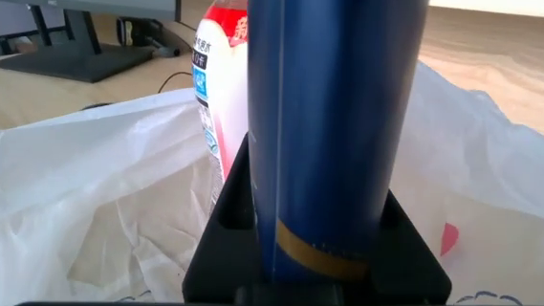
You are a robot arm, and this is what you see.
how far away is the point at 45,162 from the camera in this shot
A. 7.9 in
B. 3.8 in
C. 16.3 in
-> A
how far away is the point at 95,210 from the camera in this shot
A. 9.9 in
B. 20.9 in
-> A
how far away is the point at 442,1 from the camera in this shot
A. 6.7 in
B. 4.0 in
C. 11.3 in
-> C
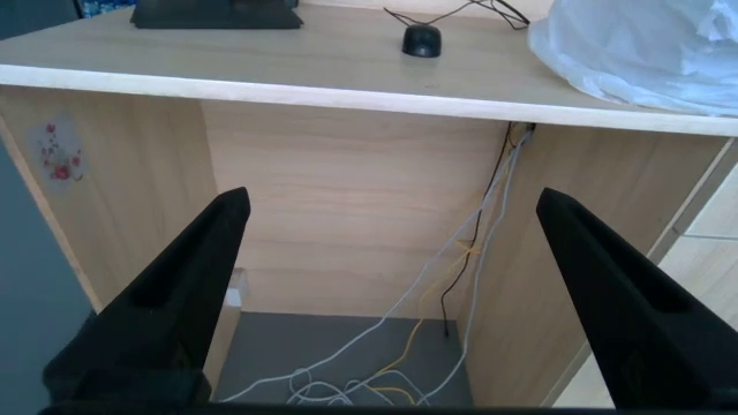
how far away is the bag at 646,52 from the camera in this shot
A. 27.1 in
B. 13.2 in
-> B
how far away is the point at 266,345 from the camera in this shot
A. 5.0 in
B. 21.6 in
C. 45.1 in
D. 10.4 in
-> C
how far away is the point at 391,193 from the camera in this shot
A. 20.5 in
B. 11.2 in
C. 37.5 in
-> C
